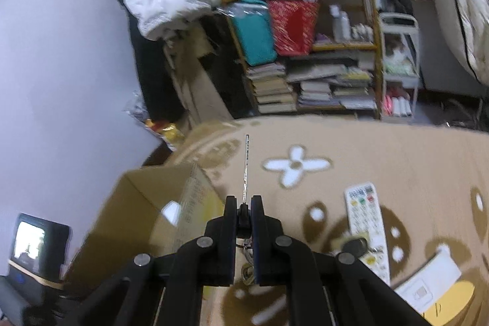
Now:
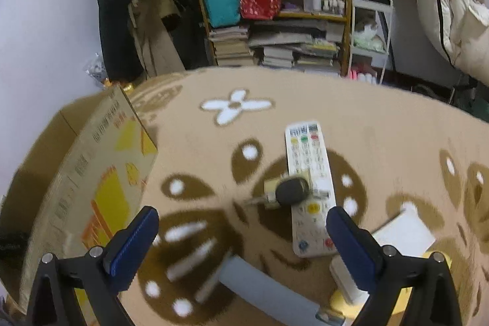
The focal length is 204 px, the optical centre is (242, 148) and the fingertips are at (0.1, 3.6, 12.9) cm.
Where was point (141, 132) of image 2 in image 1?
[217, 200]
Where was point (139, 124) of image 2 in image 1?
[214, 192]
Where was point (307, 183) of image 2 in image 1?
[367, 242]
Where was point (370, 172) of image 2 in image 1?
[413, 220]
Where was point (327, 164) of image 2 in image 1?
[381, 222]
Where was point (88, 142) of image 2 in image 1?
[182, 225]
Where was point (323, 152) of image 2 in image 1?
[377, 212]
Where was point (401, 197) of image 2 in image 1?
[437, 240]
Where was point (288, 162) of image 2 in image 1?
[349, 222]
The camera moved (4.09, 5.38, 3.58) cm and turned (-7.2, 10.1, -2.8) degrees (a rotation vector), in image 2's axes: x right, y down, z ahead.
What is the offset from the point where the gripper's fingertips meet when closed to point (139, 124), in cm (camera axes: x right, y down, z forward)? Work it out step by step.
Same point in image 1: (214, 192)
Lens distortion: too large to triangulate
Depth ≈ 22.7 cm
Right of the camera ≈ -12.7 cm
Down from the camera ≈ -3.0 cm
From the fingertips = (right, down, depth) − fingertips = (-12.7, -3.0, 22.7) − (0.1, 3.6, 12.9) = (-12.8, -6.6, 9.8) cm
Would closing now pinch that exact spot? no
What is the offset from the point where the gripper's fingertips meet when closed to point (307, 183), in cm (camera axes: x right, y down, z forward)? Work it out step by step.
Same point in image 1: (367, 242)
Lens distortion: too large to triangulate
Depth ≈ 17.6 cm
Right of the camera ≈ 5.9 cm
Down from the camera ≈ 3.1 cm
From the fingertips = (right, down, depth) − fingertips = (5.9, 3.1, 17.6) − (0.1, 3.6, 12.9) = (5.8, -0.5, 4.7) cm
Would closing now pinch that exact spot? no
